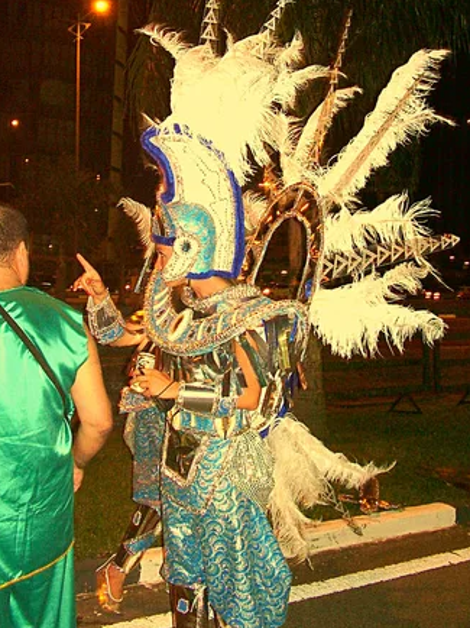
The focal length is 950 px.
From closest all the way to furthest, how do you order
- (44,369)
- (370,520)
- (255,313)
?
(44,369) < (255,313) < (370,520)

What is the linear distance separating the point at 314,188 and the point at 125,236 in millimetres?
21386

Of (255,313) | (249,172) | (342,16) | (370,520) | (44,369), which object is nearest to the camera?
(44,369)

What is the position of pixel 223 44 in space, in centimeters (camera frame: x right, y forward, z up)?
(-9, 757, 218)

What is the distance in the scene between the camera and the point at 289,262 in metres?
7.30

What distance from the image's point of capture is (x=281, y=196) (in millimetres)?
4456

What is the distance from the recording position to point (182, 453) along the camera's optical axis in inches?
146

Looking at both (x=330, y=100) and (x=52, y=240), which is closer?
(x=330, y=100)

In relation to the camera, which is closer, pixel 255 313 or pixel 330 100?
pixel 255 313

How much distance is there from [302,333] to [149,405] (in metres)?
0.87

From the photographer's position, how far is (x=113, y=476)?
7.21 metres

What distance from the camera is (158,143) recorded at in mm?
3728

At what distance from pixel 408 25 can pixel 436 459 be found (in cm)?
370

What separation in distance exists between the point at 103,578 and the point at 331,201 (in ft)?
7.14

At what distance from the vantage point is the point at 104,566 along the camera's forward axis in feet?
15.6

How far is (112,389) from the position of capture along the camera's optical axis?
874 cm

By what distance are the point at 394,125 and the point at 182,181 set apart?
1468 mm

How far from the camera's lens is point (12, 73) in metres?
78.1

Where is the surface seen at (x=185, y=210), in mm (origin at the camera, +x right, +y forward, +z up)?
(-189, 3622, 397)

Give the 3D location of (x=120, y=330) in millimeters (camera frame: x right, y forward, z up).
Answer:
(-508, 4209, -74)

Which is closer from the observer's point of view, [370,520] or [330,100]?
[330,100]

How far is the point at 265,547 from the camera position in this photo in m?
3.66

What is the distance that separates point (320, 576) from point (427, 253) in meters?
1.95
